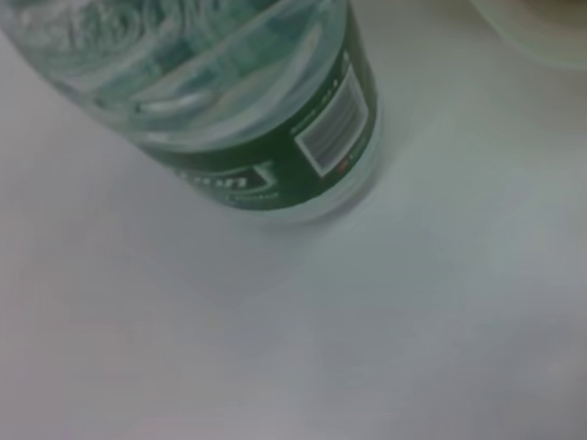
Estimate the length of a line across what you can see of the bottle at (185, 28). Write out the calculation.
Actual size ~ 6.7 cm
Edge pixels: (0, 28), (355, 28)
Size in pixels = 355 - 0 = 355 px
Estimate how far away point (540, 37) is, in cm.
18.7
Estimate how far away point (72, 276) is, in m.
0.23
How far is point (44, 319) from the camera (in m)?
0.23
